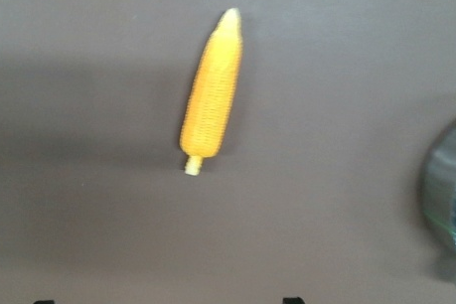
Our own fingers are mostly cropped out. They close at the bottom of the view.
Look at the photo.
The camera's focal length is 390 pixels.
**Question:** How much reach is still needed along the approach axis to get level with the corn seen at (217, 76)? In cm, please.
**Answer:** 30.9

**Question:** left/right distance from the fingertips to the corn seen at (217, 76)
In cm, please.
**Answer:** 3.8 right

